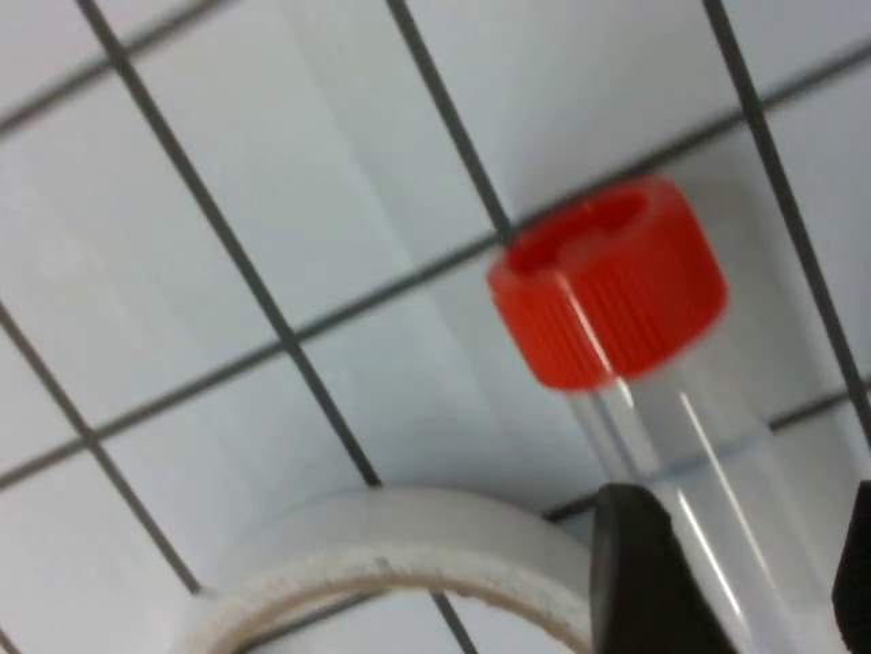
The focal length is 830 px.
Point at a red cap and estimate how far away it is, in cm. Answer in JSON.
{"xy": [613, 285], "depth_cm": 10.7}
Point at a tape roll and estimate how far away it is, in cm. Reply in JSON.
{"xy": [373, 541], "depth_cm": 12.9}
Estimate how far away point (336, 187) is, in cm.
13.0
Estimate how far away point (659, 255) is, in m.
0.108
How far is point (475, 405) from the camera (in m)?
0.142
